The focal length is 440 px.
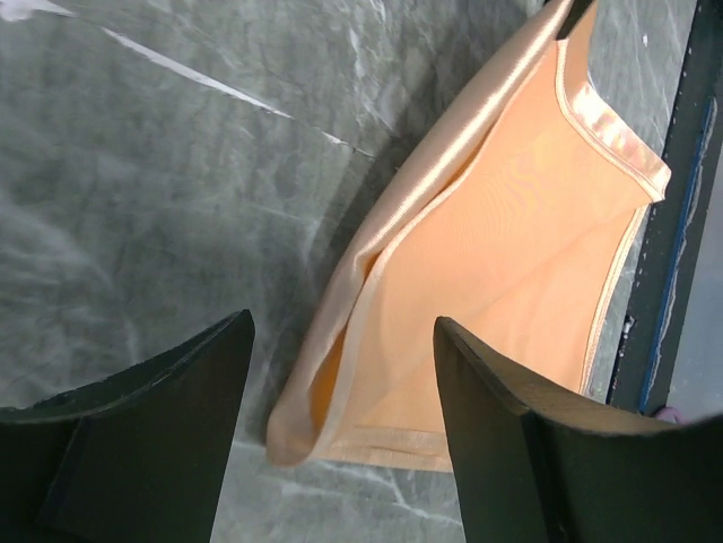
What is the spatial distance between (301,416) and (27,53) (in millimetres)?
143

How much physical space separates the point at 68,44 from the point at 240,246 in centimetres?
7.7

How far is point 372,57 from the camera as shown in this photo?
0.186 m

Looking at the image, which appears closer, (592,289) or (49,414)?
(49,414)

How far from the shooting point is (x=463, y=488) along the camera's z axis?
0.359 ft

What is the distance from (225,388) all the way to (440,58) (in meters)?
0.176

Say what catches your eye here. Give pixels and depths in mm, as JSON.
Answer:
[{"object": "napkin", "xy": [497, 250], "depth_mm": 245}]

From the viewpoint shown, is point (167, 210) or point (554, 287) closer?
point (167, 210)

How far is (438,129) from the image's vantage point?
7.03 inches

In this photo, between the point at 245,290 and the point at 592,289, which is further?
the point at 592,289

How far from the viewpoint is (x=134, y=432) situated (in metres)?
0.075

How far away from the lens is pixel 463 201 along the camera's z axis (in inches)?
8.73

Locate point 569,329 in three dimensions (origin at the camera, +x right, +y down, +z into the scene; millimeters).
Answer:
(148, 39, 311)

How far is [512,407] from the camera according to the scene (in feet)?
0.250

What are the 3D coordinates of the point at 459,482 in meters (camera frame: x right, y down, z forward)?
(0.026, 0.054, 0.114)

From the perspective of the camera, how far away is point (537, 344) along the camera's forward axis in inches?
11.29

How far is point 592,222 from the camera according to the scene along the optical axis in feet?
0.975

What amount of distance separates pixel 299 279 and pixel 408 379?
3.04 inches
